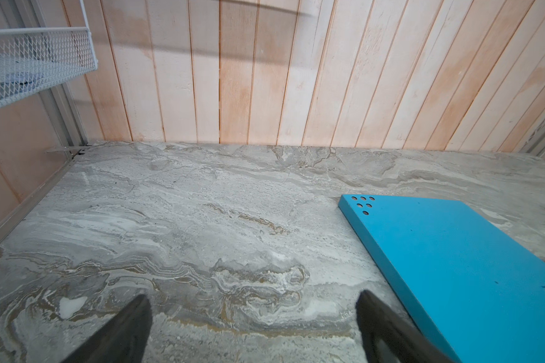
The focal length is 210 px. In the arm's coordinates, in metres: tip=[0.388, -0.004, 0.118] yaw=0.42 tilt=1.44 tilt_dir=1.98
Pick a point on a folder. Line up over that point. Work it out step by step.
Folder: pixel (462, 266)
Going straight down, the gripper lands: below the image
Error right in the image ≈ 0.252 m
Error up in the image ≈ 0.096 m
Image right, in the arm's axes = (cos(yaw), sin(yaw)) = (cos(0.42), sin(0.42)) = (0.913, 0.408)
Image up, in the arm's axes = (-sin(yaw), cos(yaw)) = (-0.408, 0.913)
Move = error right * image right + error up * image up = 0.252 * (0.913, 0.408) + 0.096 * (-0.408, 0.913) = (0.191, 0.190) m
Target = tip + move = (0.388, -0.004) + (0.191, 0.190) = (0.579, 0.186) m
Distance to move = sqrt(0.191^2 + 0.190^2) = 0.269 m
Lined up to begin with (within 0.02 m)? 0.269 >= 0.02, so no
